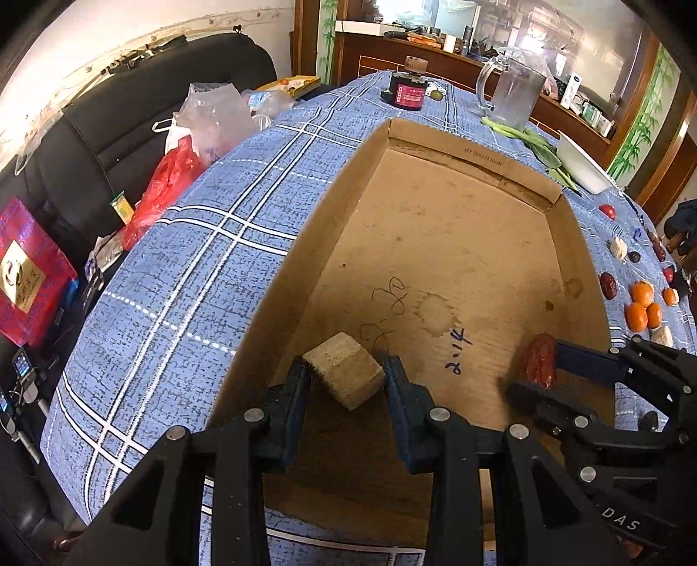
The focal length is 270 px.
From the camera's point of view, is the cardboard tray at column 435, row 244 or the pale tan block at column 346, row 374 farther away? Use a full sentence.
In this photo, of the pale tan block at column 346, row 374 and the cardboard tray at column 435, row 244, the more distant one is the cardboard tray.
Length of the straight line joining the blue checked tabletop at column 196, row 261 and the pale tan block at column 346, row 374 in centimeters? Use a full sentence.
The blue checked tabletop at column 196, row 261 and the pale tan block at column 346, row 374 sit about 11.8 cm from each other.
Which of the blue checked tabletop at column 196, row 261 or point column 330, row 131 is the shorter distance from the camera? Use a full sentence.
Between the blue checked tabletop at column 196, row 261 and point column 330, row 131, the one that comes first in depth is the blue checked tabletop at column 196, row 261.
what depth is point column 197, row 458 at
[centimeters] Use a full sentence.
From the viewpoint of this photo, point column 197, row 458 is 6.2 cm away.
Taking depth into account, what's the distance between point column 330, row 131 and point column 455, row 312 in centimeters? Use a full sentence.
Point column 330, row 131 and point column 455, row 312 are 22.6 cm apart.
